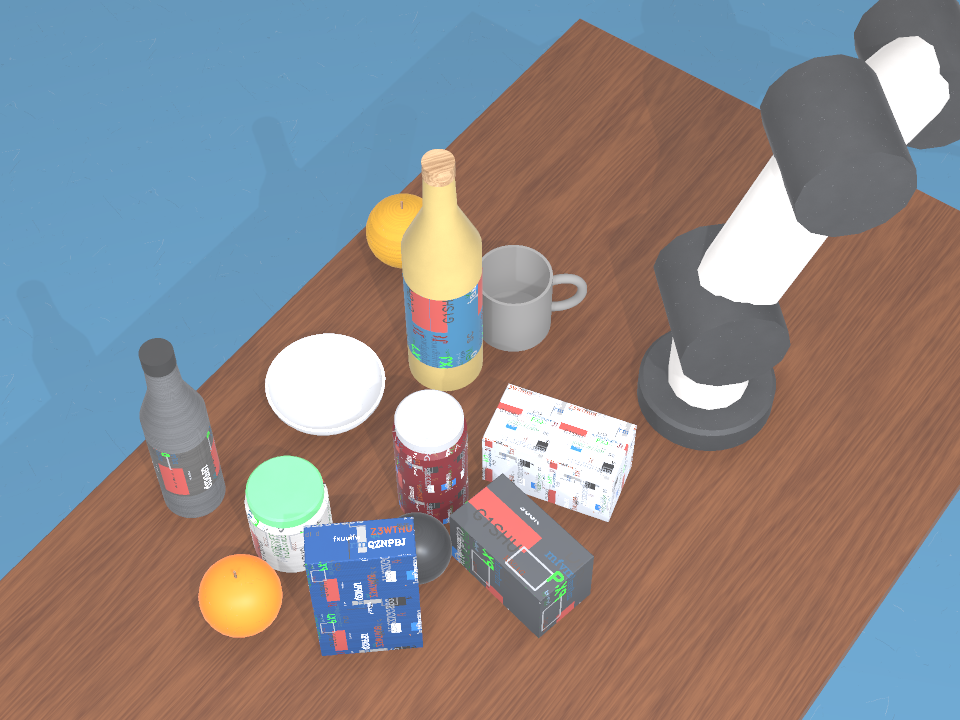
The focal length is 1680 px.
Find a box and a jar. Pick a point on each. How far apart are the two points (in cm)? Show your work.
Box: pixel (521, 555), depth ≈ 150.4 cm
Jar: pixel (431, 454), depth ≈ 150.4 cm
Offset across the image ≈ 12.1 cm
Depth offset = 150.4 - 150.4 = 0.0 cm
Straight-line distance = sqrt(offset across the image^2 + depth offset^2) = sqrt(12.1^2 + 0.0^2) = 12.1 cm
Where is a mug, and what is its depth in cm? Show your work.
Location: (518, 285)
Edges: (534, 250), (534, 345)
Size in the image = 345 - 250 = 95 px
True size ≈ 9.7 cm
Distance = focal length * true size / size in the image = 1680 * 9.7 / 95 = 171.5 cm
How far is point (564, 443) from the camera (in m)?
1.572
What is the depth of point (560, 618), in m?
1.545
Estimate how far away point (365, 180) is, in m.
2.840
